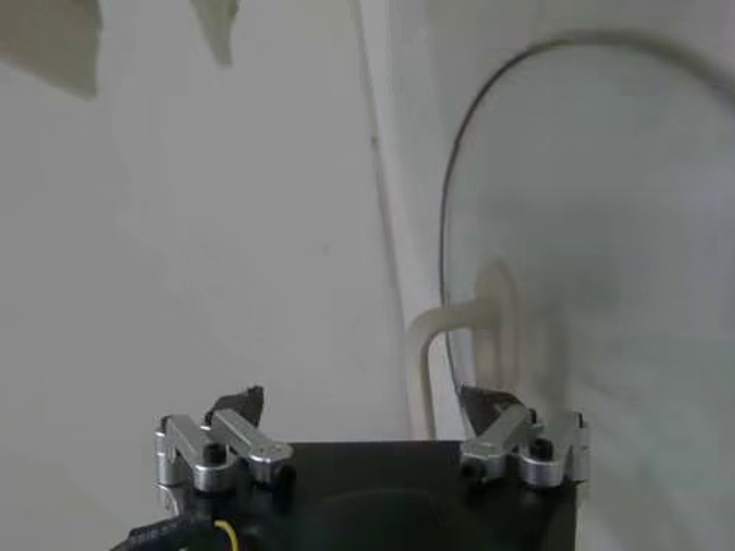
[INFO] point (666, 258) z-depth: 16.0 centimeters
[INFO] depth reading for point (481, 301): 31.4 centimeters
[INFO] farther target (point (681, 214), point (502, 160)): point (502, 160)
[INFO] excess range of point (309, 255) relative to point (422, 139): 15.2 centimeters
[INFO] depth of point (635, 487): 19.6 centimeters
